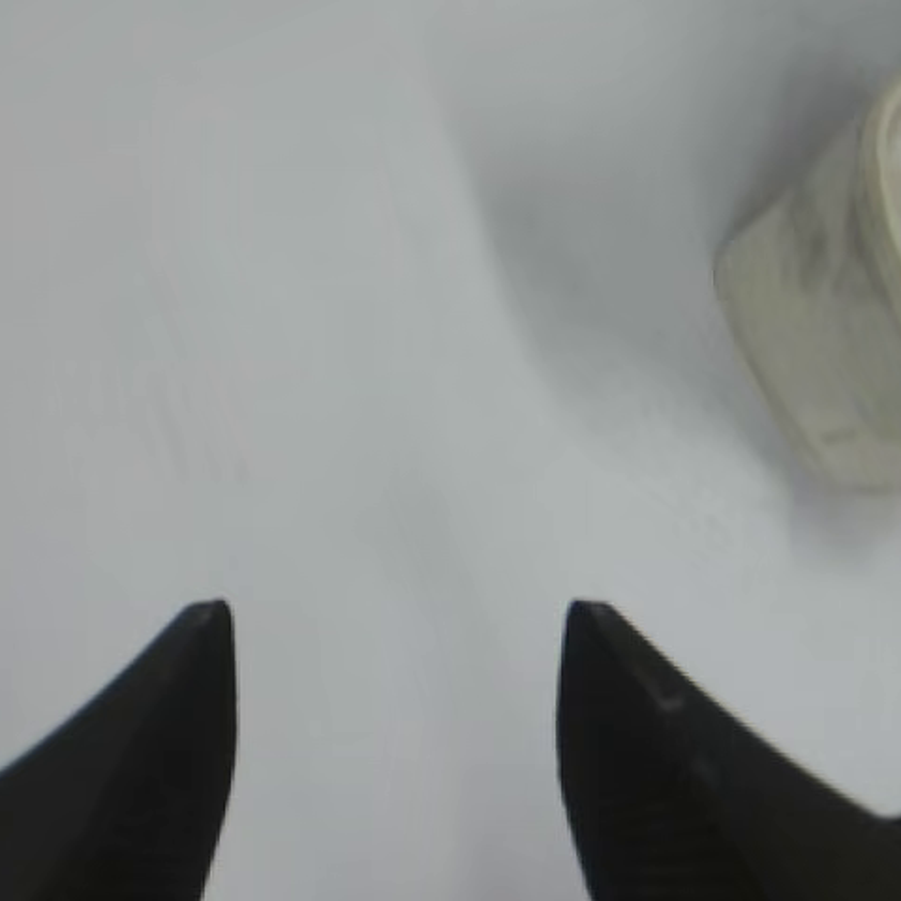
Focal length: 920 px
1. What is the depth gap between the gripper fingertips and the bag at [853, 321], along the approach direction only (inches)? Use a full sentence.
To be level with the bag, the gripper must still advance 7.9 in.
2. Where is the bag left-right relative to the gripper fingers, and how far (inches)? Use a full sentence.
The left/right gap between the gripper fingers and the bag measures 6.1 in right.
